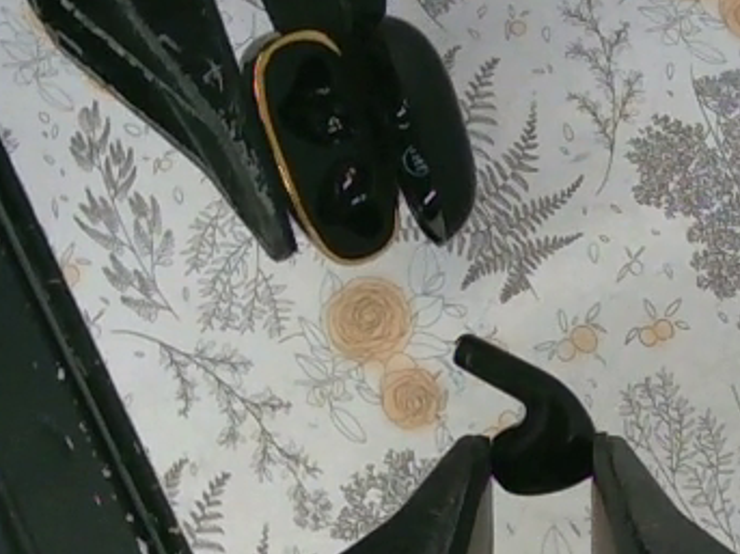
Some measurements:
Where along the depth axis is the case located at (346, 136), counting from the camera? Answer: 21.5 centimetres
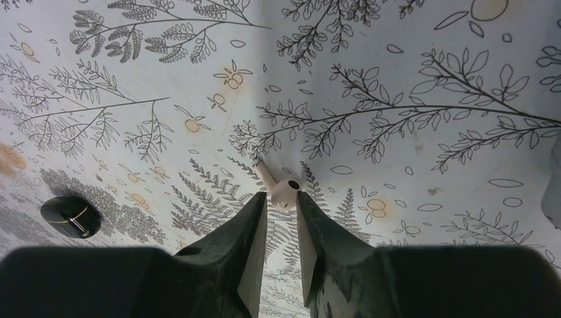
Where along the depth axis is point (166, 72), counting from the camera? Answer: 13.9 centimetres
